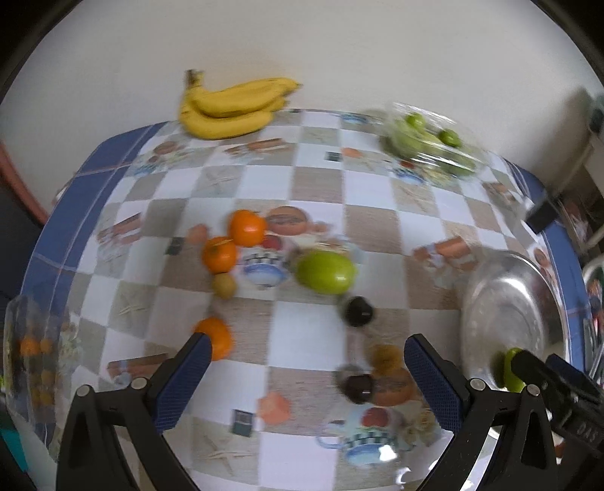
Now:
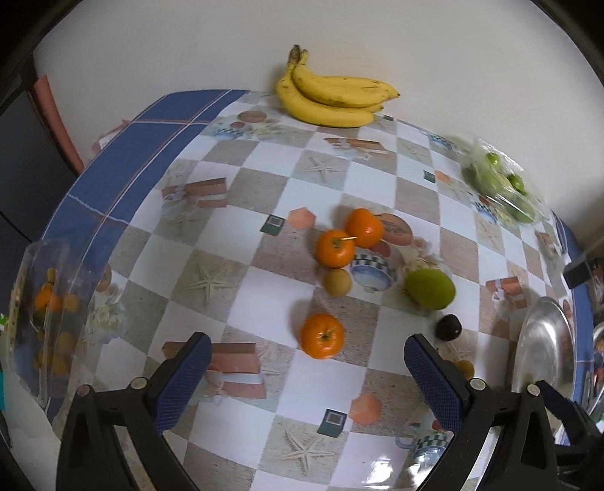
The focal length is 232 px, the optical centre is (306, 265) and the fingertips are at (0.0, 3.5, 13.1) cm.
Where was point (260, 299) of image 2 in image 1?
[167, 314]
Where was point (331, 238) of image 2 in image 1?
[209, 245]
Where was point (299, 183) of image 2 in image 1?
[197, 201]
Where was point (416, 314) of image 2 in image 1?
[320, 303]
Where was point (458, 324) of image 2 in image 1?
[364, 305]
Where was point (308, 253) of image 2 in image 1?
[202, 265]
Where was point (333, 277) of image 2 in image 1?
[216, 282]
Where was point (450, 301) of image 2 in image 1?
[352, 282]
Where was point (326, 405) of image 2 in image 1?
[232, 406]
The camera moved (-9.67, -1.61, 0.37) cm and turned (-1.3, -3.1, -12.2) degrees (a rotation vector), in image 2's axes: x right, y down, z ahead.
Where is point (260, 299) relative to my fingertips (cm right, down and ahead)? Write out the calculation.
Match in image 1: (167, 314)
Lens distortion: too large to triangulate
Depth by eye ≈ 21.0 cm
Right of the camera = (x - centre x) · depth / focal length = (260 - 306) · 21.0 / 232 = -4.2 cm
Down from the camera = (y - centre y) · depth / focal length = (299 - 265) · 21.0 / 232 = 3.1 cm
Offset = (right, down, depth) - fingertips = (-4.2, 3.1, 21.0) - (0.0, 3.5, 13.1) = (-4.2, -0.4, 7.9) cm
Would the fingertips close on that exact spot? no
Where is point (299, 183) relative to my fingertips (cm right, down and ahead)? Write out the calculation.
Match in image 1: (197, 201)
Lens distortion: too large to triangulate
Depth by eye ≈ 27.0 cm
Right of the camera ≈ -0.8 cm
Down from the camera ≈ -10.0 cm
Offset = (right, down, depth) - fingertips = (-0.8, -10.0, 27.0) - (0.0, 3.5, 13.1) = (-0.8, -13.5, 13.9) cm
Would the fingertips close on that exact spot? no
